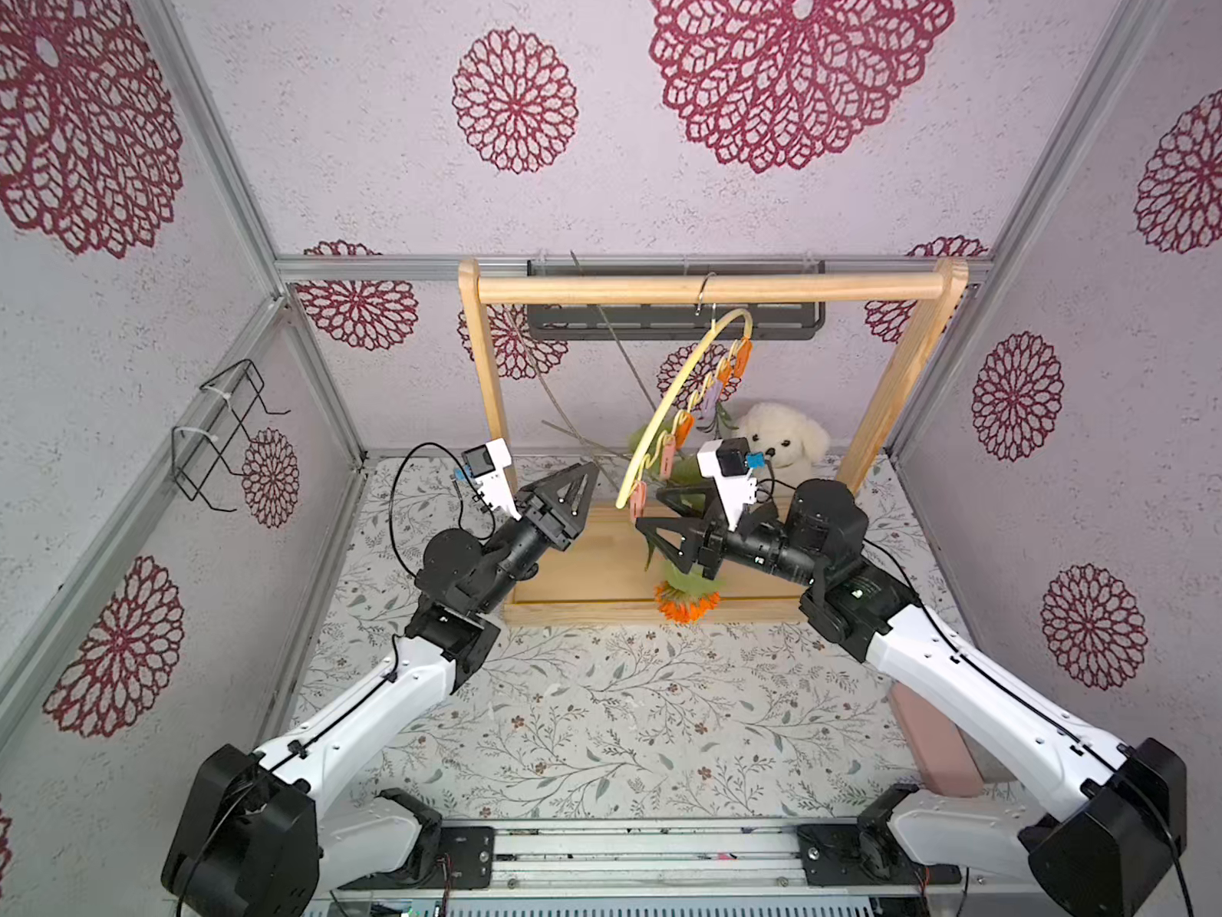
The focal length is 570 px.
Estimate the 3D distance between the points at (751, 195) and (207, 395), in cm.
84.9
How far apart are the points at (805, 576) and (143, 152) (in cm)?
92.7
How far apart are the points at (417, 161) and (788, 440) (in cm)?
73.4
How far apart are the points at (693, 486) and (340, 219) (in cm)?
71.4
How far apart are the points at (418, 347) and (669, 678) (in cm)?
75.2
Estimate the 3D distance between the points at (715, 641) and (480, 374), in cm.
58.0
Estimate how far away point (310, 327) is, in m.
1.038
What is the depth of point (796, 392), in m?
1.175
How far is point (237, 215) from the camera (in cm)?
85.7
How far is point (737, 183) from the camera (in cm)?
86.5
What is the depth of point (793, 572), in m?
0.593
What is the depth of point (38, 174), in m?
0.567
